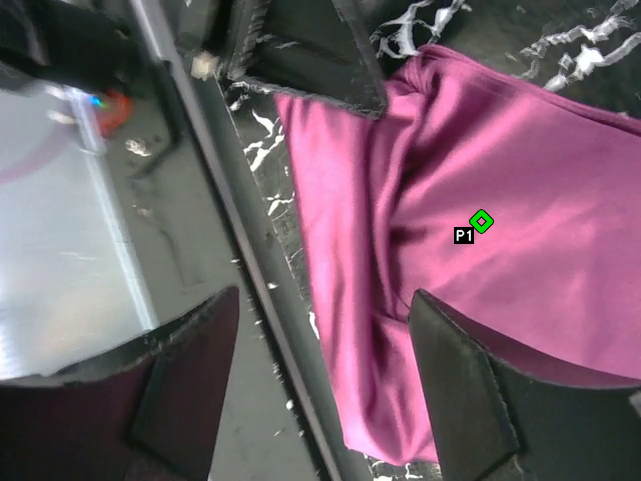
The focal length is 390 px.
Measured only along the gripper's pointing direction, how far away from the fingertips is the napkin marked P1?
~6 centimetres
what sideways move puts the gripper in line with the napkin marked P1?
8 centimetres right
